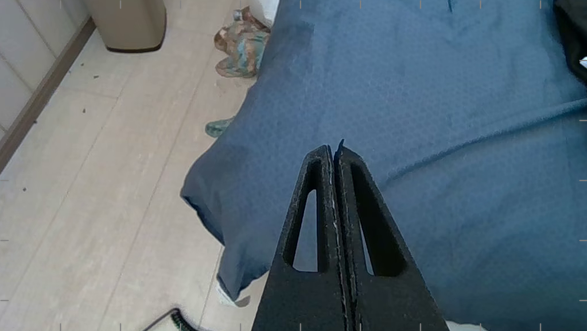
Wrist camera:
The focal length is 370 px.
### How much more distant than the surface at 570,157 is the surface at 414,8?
2.7in

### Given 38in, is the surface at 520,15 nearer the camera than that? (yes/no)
yes

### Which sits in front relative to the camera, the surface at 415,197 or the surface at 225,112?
the surface at 415,197

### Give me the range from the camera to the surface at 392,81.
13.9in

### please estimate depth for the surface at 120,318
31.9in

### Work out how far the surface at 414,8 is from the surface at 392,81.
4.5in

